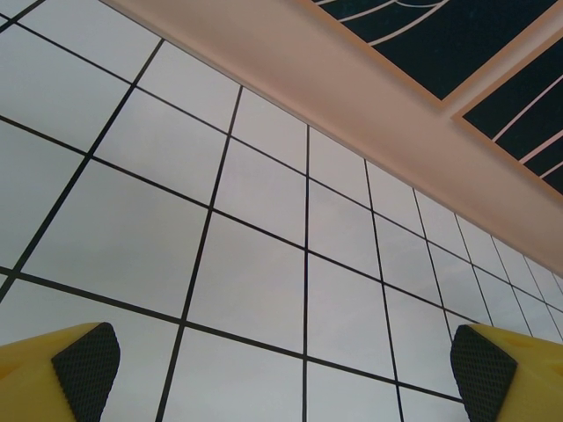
In this picture, how far from the camera is the spot at <522, 178>?
A: 114.4 cm B: 232.7 cm C: 27.6 cm D: 56.2 cm
Answer:
D
What's the distance from my viewpoint to the spot at <116, 235>?
A: 23.8 cm B: 228.8 cm C: 50.6 cm D: 107.6 cm
Answer:
A
How far away does the spot at <381, 372> sit from the point where this was shot?
A: 30.3 cm B: 21.3 cm
Answer:
A
Could you tell me how far apart the spot at <363, 253> and the spot at <430, 178> really are?
A: 26.4 cm B: 56.3 cm
Answer:
A
